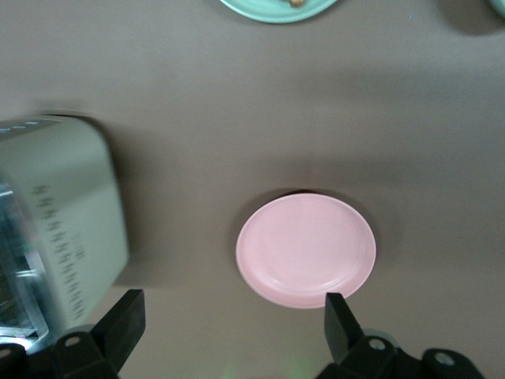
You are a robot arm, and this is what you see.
Distance from the fingertips to the pink plate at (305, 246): 30.8 centimetres.
